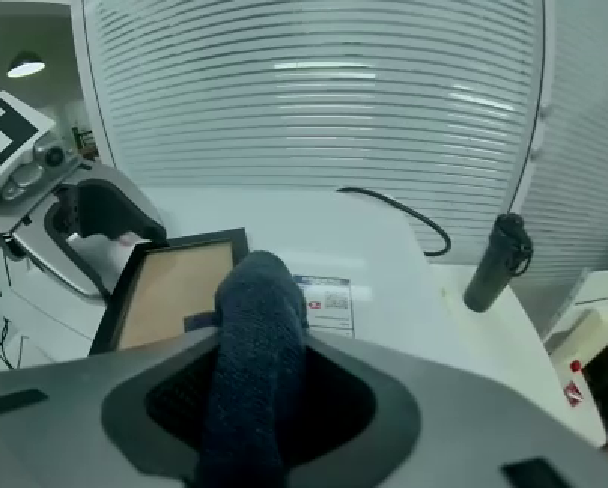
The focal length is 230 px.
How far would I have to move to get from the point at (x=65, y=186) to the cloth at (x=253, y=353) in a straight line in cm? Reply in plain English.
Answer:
The vector from the point at (x=65, y=186) to the cloth at (x=253, y=353) has a length of 20.9 centimetres.
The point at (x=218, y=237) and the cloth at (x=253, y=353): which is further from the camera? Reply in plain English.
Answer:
Between the point at (x=218, y=237) and the cloth at (x=253, y=353), the more distant from the lens is the point at (x=218, y=237).
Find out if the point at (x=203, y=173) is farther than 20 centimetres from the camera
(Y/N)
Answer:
Y
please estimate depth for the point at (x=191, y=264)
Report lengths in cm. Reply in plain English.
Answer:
The camera depth at the point at (x=191, y=264) is 17.7 centimetres.
